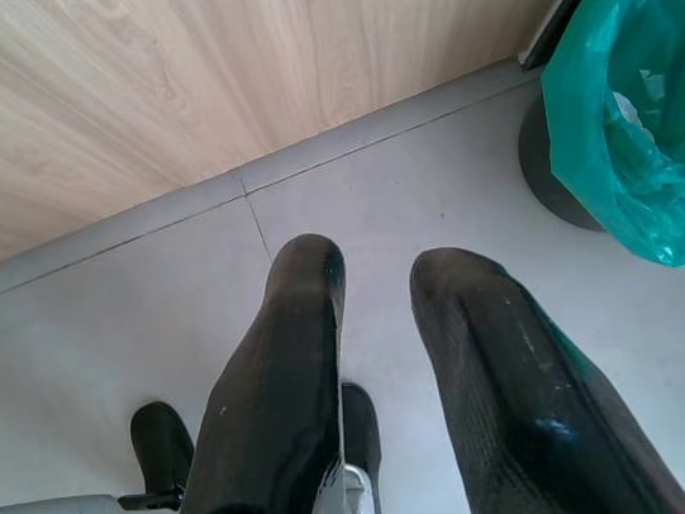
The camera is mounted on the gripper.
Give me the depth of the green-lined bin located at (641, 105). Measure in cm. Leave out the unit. 55
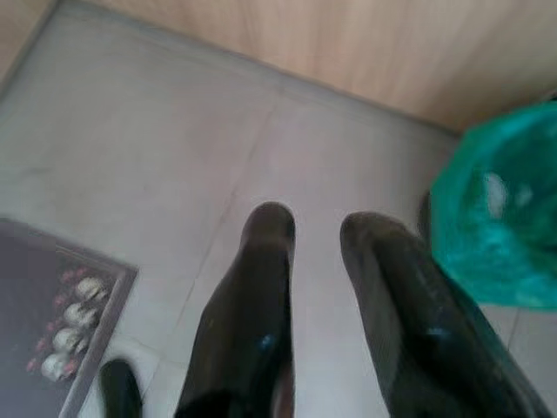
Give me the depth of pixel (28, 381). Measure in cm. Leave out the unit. 63
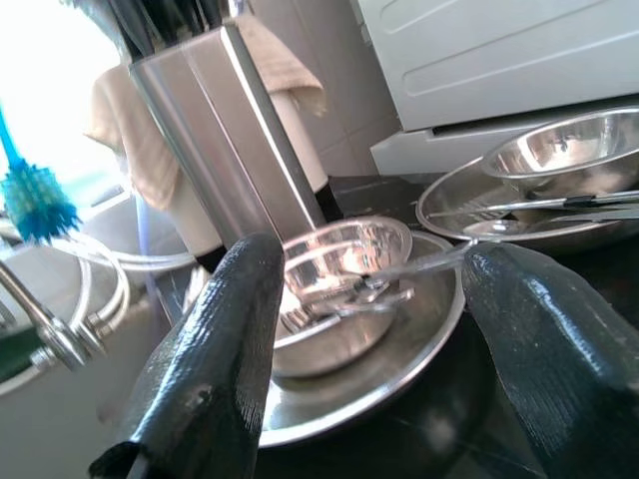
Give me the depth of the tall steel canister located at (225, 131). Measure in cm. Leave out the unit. 37
